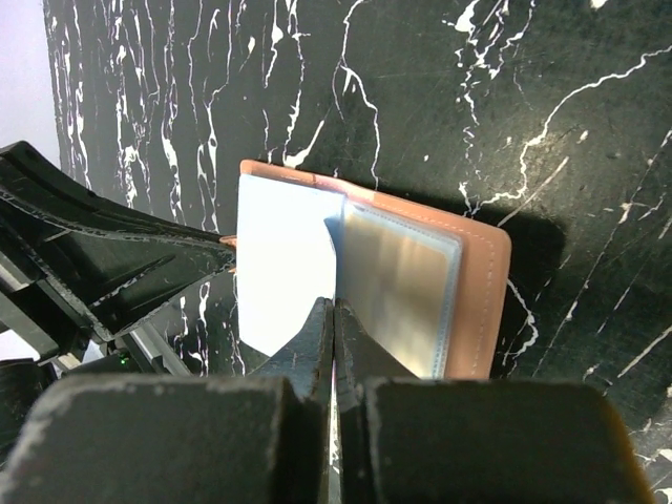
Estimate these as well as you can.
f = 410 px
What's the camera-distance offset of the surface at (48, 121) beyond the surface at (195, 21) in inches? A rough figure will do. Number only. 11
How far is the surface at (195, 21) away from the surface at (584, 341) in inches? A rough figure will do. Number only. 10
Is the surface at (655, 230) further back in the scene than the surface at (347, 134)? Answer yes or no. no
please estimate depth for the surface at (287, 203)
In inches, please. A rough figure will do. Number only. 8
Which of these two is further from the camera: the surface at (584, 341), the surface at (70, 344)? surface at (70, 344)
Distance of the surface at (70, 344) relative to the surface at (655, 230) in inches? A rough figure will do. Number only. 9
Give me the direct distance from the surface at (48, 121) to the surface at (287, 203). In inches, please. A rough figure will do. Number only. 20
